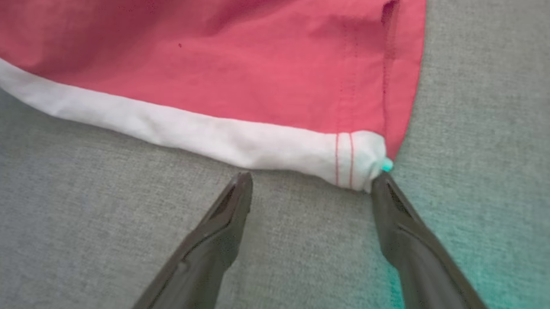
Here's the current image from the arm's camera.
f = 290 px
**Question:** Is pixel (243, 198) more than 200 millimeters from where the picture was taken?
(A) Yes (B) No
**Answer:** B

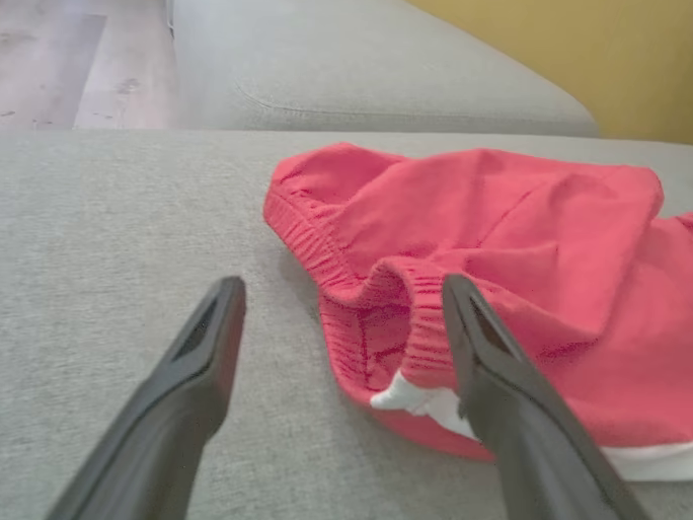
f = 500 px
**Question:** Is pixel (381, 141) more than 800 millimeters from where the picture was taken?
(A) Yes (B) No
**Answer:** B

